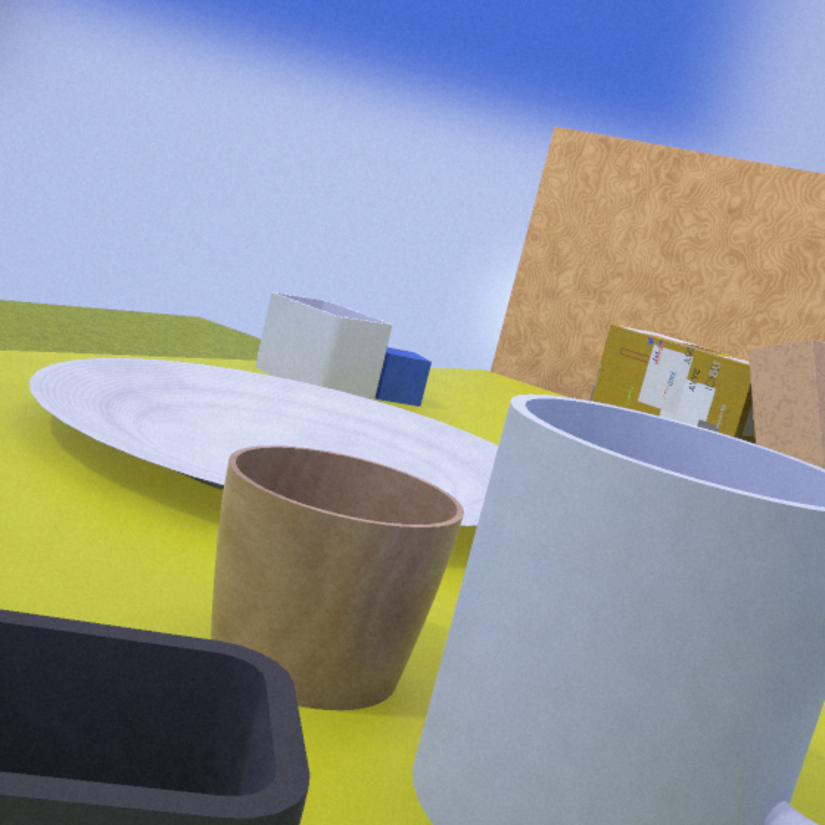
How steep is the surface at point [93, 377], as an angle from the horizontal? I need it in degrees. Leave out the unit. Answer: 12
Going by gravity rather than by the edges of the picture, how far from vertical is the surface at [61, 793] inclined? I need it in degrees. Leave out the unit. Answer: 89
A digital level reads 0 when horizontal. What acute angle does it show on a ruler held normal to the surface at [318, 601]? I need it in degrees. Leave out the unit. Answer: 6
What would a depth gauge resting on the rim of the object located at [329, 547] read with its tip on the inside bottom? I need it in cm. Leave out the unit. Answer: 4.4
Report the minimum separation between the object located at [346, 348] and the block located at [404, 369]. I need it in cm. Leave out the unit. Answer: 0.4
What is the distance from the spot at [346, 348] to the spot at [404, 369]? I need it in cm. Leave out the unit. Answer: 5.2
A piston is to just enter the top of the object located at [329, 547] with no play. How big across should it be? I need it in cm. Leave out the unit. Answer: 5.5
